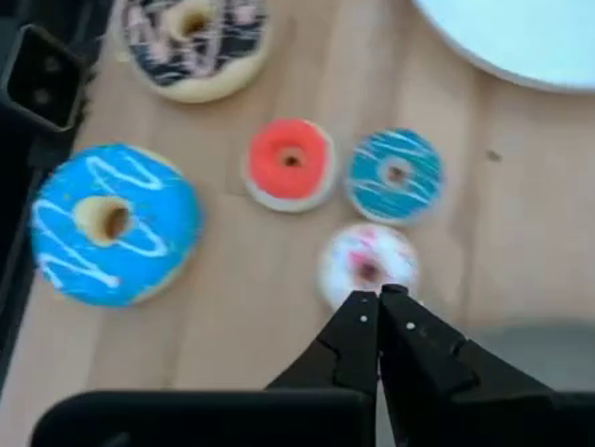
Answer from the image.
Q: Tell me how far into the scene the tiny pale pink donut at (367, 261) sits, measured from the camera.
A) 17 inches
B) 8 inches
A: B
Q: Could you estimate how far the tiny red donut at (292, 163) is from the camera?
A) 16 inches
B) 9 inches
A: B
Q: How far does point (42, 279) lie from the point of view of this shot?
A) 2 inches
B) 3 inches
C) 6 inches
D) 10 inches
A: D
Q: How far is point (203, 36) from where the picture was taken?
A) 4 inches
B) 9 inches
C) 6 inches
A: B
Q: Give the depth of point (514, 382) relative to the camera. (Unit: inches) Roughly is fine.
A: 2 inches.
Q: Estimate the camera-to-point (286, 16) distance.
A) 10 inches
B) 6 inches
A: A
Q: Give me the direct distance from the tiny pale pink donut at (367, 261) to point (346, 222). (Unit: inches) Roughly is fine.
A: 1 inch.
